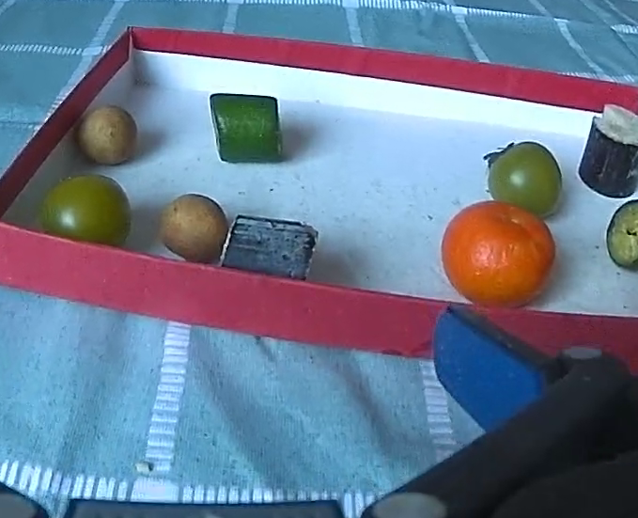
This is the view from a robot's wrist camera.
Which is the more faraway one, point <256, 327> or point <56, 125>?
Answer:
point <56, 125>
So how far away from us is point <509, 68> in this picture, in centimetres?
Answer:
37.2
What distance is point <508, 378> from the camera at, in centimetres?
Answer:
11.3
